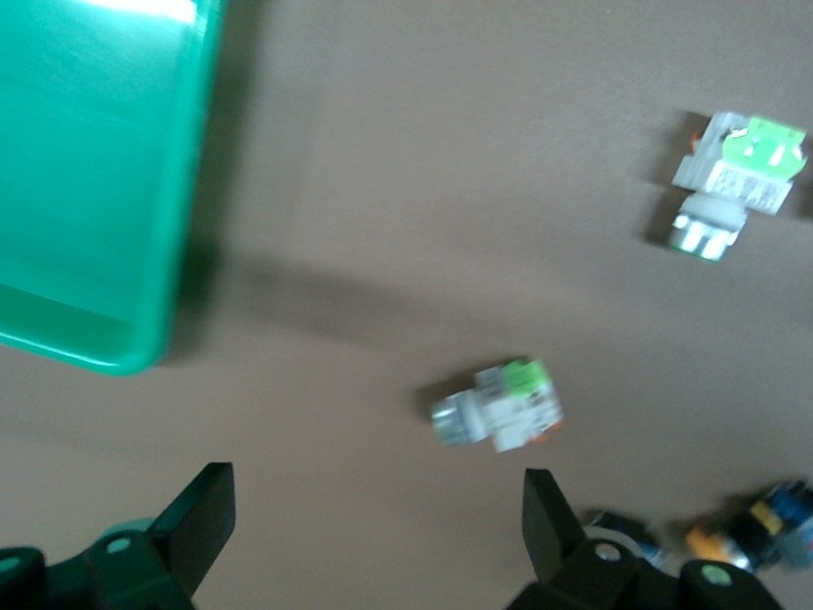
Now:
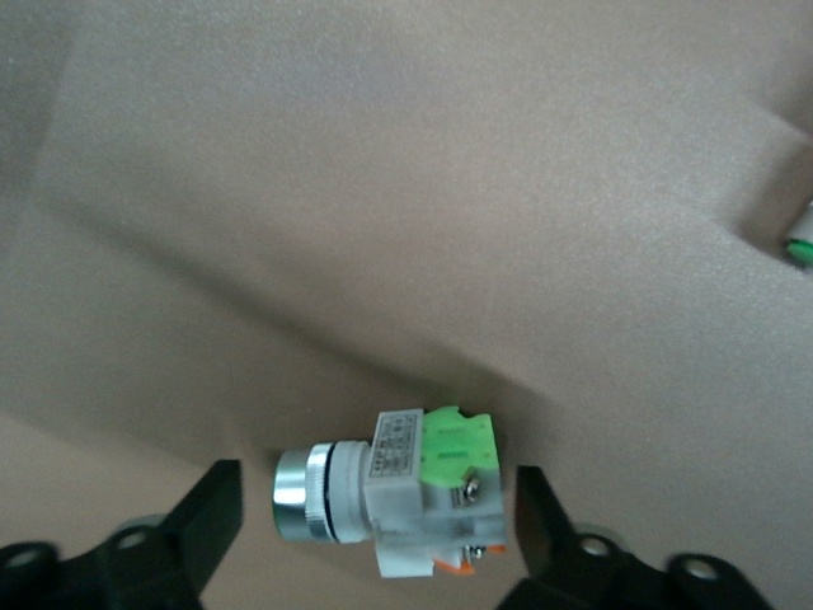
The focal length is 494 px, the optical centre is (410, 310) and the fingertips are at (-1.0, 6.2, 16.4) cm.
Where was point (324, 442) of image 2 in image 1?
[452, 396]
